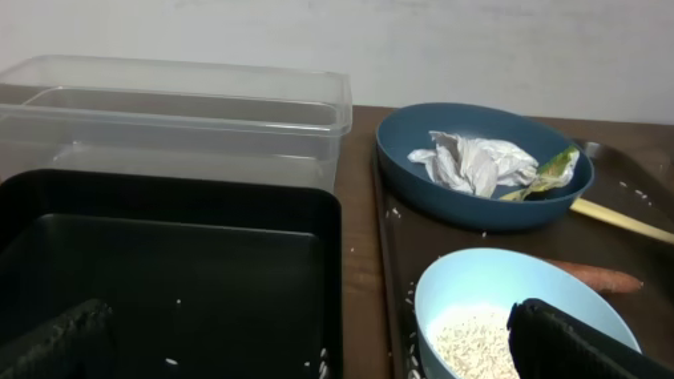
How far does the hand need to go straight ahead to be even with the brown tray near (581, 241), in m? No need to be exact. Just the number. 0.24
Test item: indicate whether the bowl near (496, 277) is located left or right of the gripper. right
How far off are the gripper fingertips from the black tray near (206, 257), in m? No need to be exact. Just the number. 0.26
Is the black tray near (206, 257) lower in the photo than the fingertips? no
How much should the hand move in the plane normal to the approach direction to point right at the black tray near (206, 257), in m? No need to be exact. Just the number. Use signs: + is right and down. (-0.08, 0.14)
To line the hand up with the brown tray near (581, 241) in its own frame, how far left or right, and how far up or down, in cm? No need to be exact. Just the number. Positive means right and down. (23, 15)
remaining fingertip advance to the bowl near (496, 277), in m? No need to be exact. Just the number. 0.16
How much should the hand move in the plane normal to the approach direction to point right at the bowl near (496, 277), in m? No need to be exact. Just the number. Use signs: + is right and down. (0.13, 0.12)
